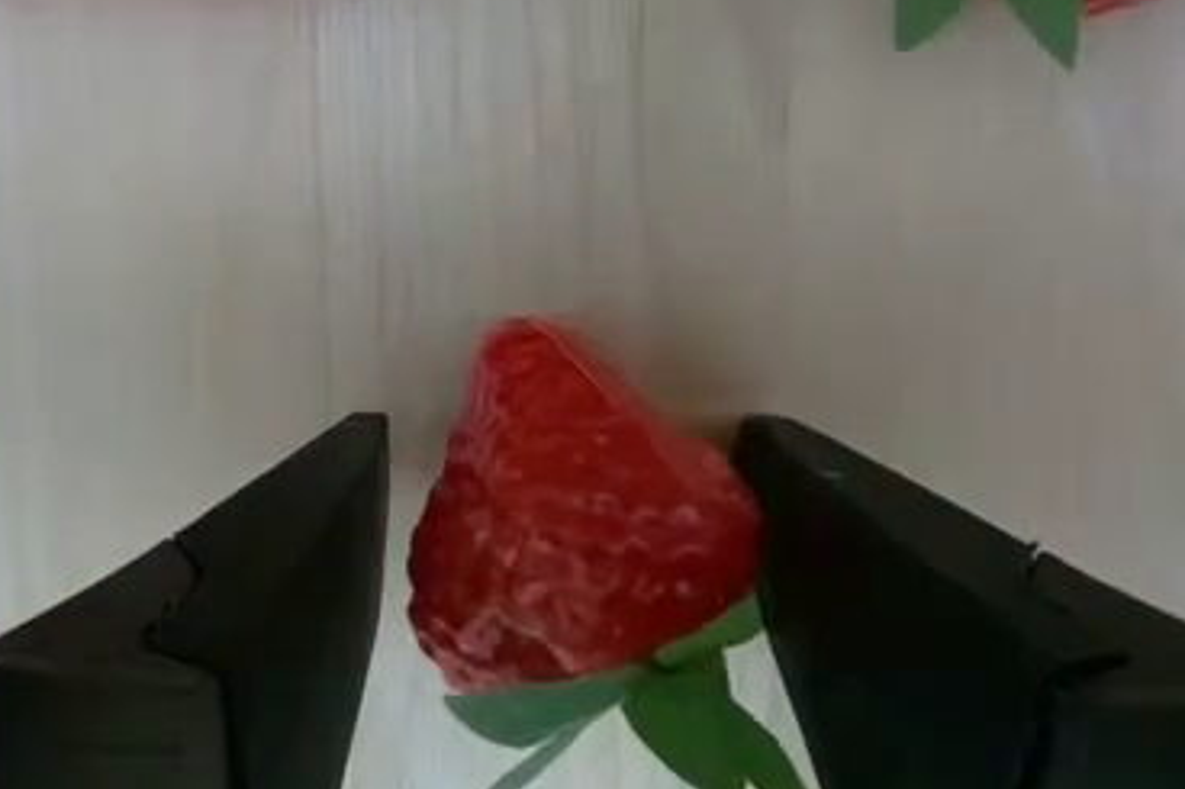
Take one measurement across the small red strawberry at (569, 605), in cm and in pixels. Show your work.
Real span ≈ 2.9 cm
Opposite edges: (416, 636), (757, 568)
Span in the image = √((757 - 416)² + (636 - 568)²) = 348 px
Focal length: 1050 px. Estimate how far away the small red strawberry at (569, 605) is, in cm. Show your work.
Depth = focal length × real span / span in the image = 1050 × 2.9 / 348 = 8.8 cm
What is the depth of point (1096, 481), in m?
0.102
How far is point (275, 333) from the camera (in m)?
0.107
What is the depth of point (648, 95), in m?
0.099
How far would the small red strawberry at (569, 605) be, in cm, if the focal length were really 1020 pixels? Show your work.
Depth = focal length × real span / span in the image = 1020 × 2.9 / 348 = 8.5 cm
